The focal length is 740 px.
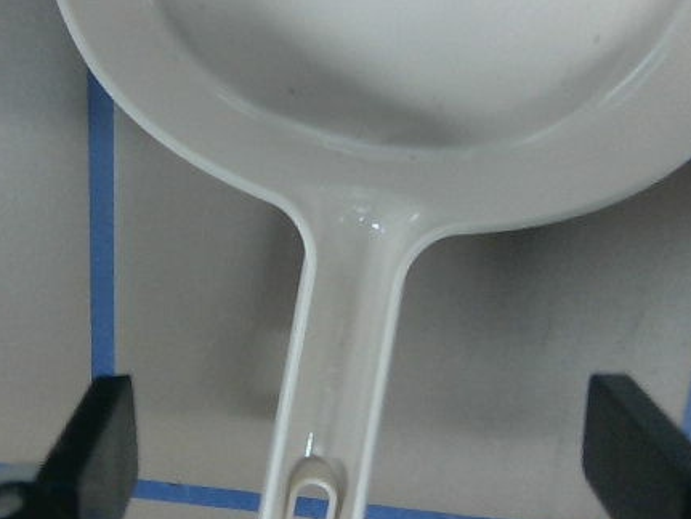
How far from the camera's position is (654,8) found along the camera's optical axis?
0.803ft

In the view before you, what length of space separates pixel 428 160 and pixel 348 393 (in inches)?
3.44

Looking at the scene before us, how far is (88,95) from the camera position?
0.900ft

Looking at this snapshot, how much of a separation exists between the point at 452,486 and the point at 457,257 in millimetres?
96

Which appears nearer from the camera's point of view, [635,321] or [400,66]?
[400,66]

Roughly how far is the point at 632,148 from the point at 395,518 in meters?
0.17

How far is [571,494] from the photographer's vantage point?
1.014ft

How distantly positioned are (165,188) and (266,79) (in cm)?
6.2

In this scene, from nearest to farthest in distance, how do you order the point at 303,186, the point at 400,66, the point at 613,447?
the point at 613,447 < the point at 303,186 < the point at 400,66

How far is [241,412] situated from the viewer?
304 mm

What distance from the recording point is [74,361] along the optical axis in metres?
0.30

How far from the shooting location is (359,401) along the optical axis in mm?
231

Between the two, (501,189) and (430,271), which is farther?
(430,271)

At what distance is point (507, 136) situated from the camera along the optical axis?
0.856 ft

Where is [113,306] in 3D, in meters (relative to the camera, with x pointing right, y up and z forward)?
(-0.094, -0.019, 0.294)

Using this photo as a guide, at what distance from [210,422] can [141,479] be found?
41mm

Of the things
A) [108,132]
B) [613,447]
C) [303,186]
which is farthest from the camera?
[108,132]

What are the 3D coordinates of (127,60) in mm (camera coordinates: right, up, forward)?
(-71, 65, 235)

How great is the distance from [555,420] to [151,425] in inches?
6.42

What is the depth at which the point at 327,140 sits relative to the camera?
26.2 centimetres

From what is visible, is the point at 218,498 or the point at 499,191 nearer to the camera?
the point at 499,191

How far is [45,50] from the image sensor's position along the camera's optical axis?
271 millimetres

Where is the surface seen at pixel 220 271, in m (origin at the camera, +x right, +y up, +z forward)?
(-0.049, -0.005, 0.290)
